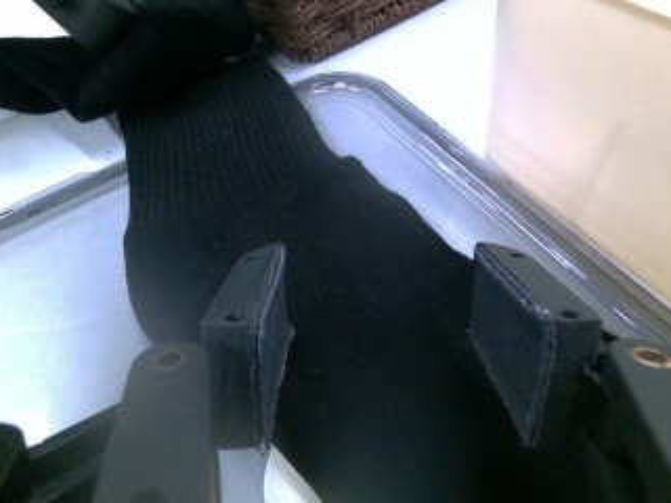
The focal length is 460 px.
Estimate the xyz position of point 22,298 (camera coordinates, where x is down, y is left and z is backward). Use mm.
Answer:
(16, 109, -159)

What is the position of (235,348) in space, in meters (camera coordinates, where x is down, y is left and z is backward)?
(0.014, 0.015, -0.067)

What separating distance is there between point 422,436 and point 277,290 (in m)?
0.042

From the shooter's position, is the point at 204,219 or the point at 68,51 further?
the point at 68,51

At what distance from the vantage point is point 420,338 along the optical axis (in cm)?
10.2

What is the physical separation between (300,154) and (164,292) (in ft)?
0.226

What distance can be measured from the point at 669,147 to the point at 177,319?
0.414ft

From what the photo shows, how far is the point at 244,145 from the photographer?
6.75 inches

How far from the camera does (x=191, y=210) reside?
0.150 metres

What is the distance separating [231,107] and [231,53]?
37 millimetres

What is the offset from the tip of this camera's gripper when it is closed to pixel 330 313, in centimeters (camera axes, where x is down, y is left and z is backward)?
(0.9, 1.1, 0.0)

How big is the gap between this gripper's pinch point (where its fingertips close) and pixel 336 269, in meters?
0.014

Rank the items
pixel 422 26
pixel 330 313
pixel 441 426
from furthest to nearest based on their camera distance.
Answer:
pixel 422 26
pixel 330 313
pixel 441 426

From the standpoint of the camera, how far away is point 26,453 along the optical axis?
54 mm

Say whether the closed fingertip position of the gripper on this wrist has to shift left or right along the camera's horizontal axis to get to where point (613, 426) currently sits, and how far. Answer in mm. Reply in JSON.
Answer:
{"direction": "right", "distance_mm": 27}

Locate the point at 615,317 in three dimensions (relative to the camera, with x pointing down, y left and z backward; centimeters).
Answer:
(1.9, -8.1, -13.0)

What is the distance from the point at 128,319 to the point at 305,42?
14.4 centimetres

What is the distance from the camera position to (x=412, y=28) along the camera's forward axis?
23.1 cm

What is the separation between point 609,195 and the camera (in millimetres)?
127

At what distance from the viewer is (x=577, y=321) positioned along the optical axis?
0.211 ft

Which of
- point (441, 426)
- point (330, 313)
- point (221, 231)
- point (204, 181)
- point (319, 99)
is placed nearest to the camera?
point (441, 426)

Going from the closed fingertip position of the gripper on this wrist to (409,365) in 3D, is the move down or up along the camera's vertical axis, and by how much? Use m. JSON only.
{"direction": "down", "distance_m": 0.019}

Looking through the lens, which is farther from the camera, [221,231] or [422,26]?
[422,26]

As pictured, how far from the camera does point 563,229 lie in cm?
14.7

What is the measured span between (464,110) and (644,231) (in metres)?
0.092

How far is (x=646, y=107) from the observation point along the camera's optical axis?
0.103 meters

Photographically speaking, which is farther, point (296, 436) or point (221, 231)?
point (221, 231)
